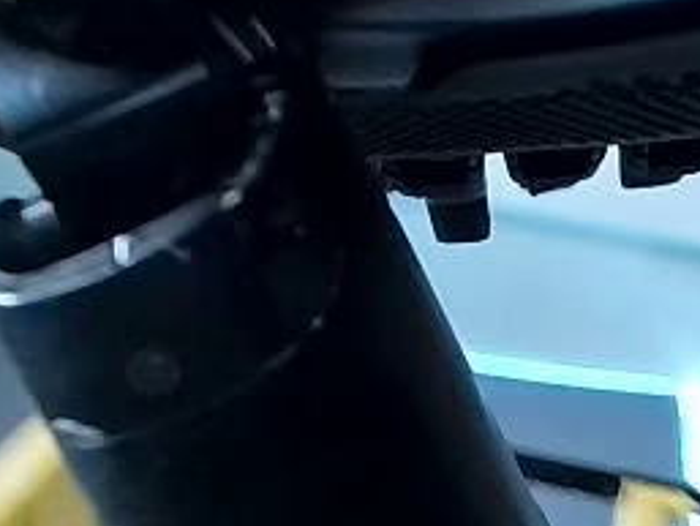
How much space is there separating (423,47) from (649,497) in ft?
3.399

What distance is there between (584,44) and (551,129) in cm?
2.1

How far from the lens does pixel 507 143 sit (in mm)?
85

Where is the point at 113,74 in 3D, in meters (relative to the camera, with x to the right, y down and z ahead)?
(-0.015, -0.012, 0.059)

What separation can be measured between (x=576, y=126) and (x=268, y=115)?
3.4 centimetres

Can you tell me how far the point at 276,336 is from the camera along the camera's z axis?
0.204 ft

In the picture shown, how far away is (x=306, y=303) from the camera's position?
0.062m

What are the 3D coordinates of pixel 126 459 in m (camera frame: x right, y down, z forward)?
(-0.016, 0.015, 0.063)

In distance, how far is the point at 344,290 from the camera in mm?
62

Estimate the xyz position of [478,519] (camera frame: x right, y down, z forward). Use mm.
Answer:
(11, 21, 65)

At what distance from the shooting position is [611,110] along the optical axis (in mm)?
75

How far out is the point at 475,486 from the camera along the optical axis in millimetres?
66

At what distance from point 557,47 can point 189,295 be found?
3.2 centimetres

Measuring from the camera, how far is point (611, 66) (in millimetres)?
62

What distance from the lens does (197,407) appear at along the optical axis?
0.204 ft

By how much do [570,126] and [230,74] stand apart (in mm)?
35

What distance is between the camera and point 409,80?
6.4 centimetres
